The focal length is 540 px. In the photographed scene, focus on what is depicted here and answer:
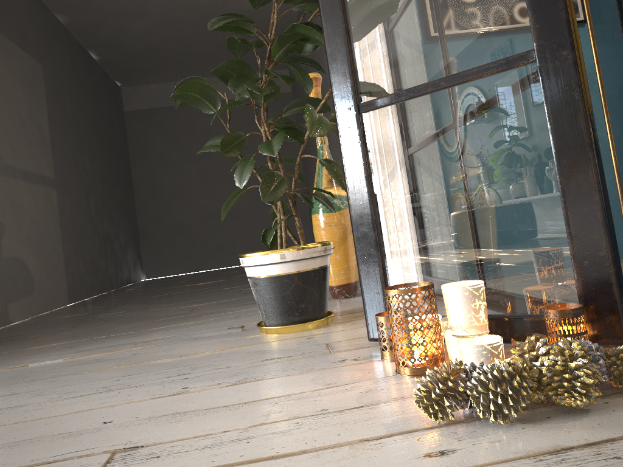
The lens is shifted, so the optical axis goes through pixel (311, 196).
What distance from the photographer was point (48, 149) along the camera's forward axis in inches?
196

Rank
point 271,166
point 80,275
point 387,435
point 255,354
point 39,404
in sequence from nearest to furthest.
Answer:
point 387,435
point 39,404
point 255,354
point 271,166
point 80,275

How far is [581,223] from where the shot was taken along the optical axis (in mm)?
1158

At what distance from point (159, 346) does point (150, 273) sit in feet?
21.4

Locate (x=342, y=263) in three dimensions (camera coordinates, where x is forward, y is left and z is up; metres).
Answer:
(2.55, -0.15, -0.32)

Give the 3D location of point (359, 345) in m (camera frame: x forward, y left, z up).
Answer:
(1.52, -0.14, -0.42)

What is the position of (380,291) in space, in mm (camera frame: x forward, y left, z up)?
(1478, -190, -261)

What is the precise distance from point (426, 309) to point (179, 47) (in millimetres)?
6575

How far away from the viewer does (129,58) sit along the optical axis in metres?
7.22

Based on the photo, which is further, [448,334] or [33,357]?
[33,357]

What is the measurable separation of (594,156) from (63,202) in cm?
502

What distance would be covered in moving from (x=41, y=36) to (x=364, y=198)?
15.9 ft

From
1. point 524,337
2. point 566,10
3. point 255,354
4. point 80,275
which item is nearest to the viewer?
point 524,337

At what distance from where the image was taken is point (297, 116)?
828 centimetres

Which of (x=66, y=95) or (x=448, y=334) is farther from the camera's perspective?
(x=66, y=95)

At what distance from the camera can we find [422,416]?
91cm

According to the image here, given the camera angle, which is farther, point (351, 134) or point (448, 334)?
point (351, 134)

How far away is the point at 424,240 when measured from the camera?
1401mm

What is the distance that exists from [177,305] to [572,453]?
302cm

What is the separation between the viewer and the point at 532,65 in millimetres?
1220

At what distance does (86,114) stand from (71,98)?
475mm

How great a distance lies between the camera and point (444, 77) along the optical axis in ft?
4.42

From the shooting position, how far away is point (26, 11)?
4894 millimetres
